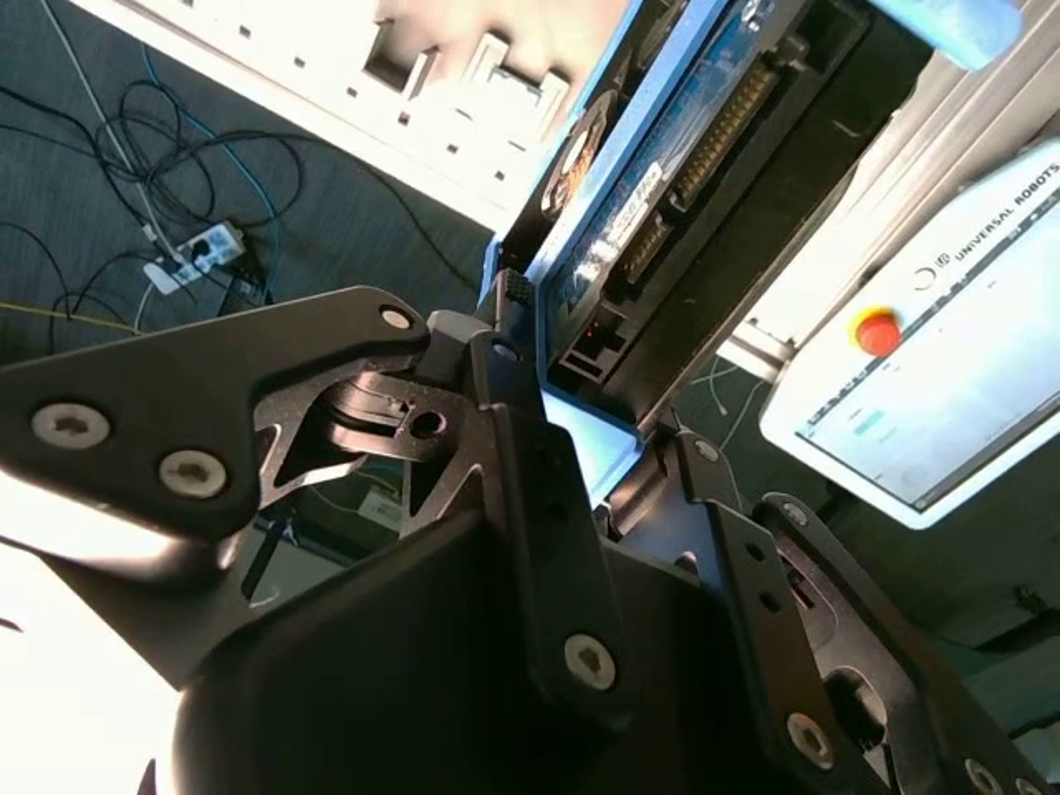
the depth at the red button (centimeters)? Digits only.
Answer: 48.7
Would the red button make it through a 1 cm-wide passage?
Answer: no
